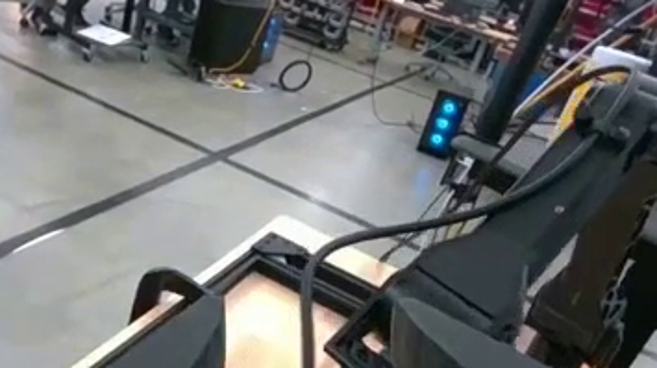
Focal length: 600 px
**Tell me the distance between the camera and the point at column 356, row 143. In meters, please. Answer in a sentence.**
Its depth is about 4.25 m.

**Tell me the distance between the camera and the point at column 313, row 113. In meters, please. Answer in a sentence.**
Its depth is about 4.58 m.

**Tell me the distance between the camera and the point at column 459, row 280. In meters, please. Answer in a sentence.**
Its depth is about 0.34 m.

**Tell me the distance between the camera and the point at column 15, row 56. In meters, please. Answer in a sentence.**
Its depth is about 3.79 m.

